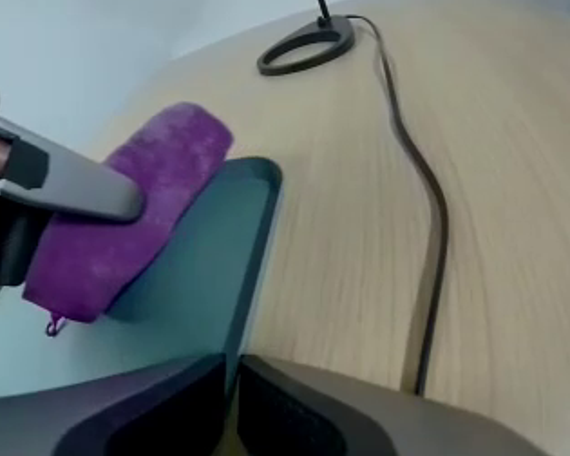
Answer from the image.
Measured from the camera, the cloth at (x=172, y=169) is 15 centimeters away.
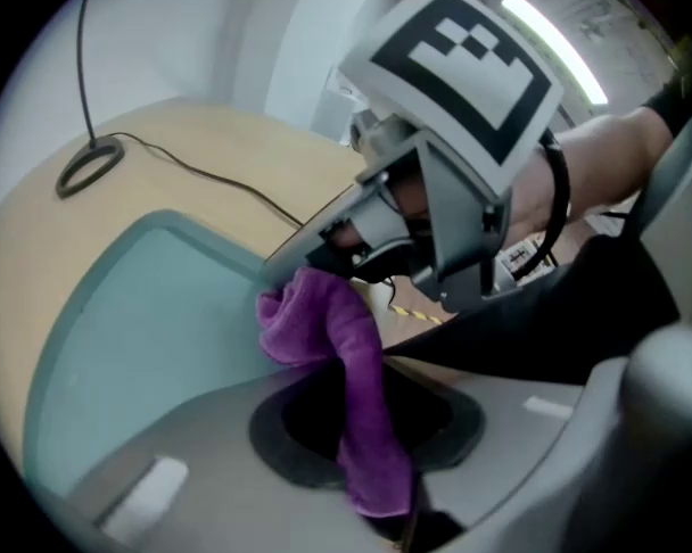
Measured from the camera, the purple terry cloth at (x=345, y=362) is 9 centimeters away.
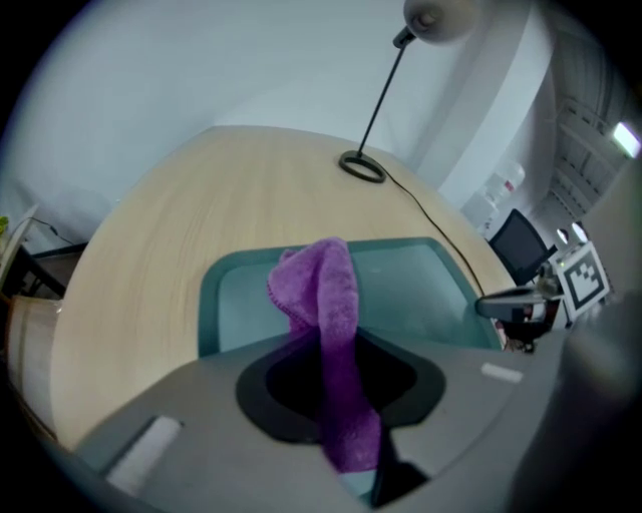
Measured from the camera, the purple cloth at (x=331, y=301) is 10 centimeters away.
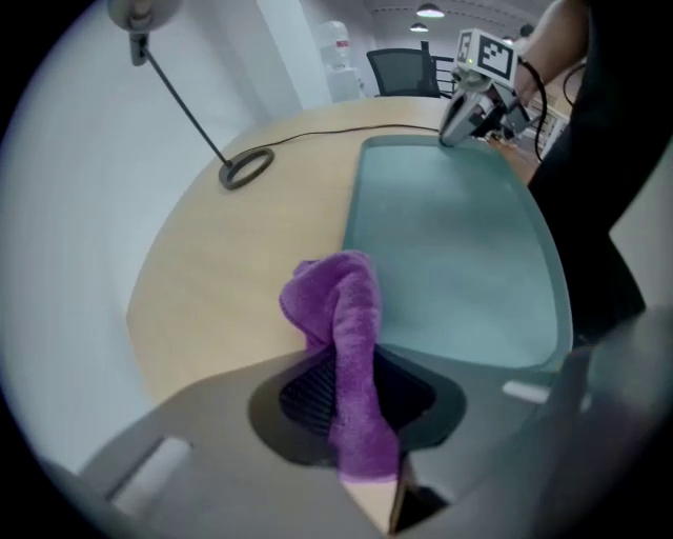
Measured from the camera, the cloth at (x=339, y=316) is 11 centimeters away.
